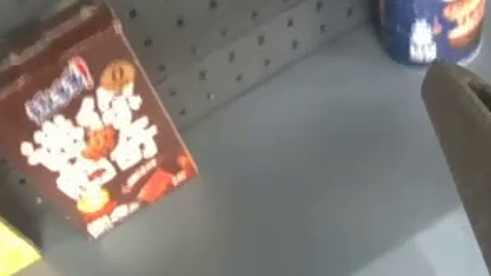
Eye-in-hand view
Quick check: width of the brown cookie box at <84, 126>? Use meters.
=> 0.090 meters.
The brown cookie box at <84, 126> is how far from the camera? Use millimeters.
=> 319 millimeters.
